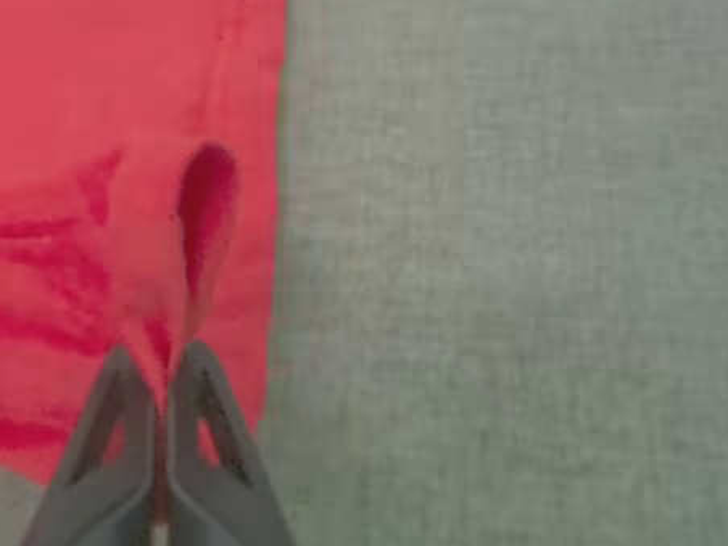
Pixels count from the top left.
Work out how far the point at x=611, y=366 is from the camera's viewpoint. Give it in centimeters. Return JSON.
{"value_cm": 17.0}
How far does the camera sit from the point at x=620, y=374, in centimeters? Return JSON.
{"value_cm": 17.0}
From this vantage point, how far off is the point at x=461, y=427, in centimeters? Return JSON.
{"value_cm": 16.0}
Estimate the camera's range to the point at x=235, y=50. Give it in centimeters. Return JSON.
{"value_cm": 21.4}
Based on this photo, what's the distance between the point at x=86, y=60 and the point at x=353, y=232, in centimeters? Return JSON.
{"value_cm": 9.4}
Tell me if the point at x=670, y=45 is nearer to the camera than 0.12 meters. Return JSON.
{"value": false}
